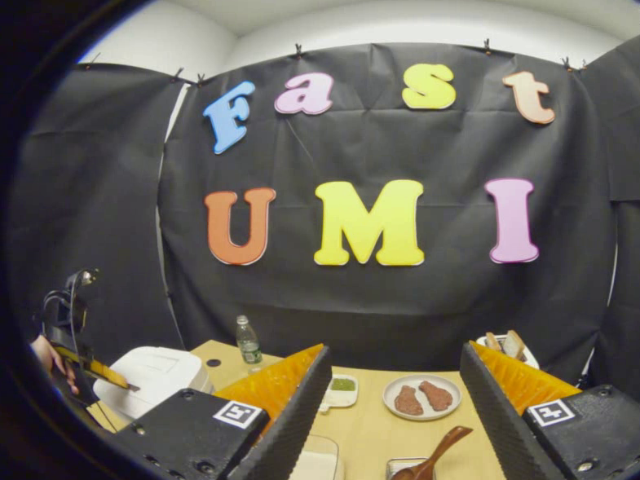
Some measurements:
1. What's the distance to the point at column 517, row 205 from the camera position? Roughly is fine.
0.66m
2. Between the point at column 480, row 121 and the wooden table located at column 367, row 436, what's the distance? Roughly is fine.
1.14m
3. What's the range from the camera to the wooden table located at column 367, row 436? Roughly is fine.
0.41m
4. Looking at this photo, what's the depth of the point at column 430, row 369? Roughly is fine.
0.75m
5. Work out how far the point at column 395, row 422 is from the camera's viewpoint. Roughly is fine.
0.45m
